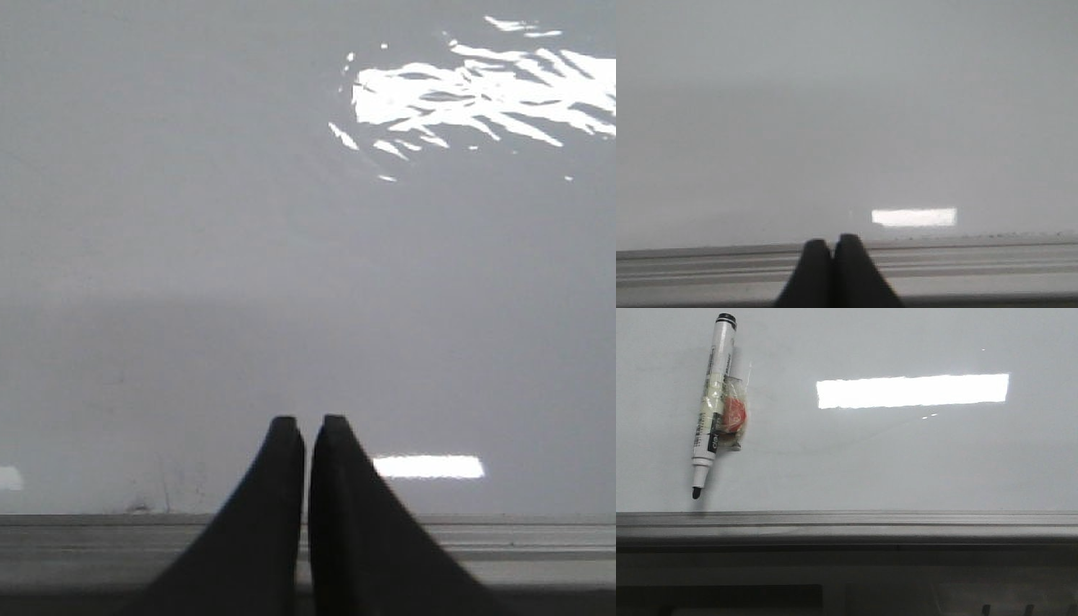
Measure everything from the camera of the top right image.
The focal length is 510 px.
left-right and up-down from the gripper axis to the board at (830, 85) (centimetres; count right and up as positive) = (-0.1, 2.3)
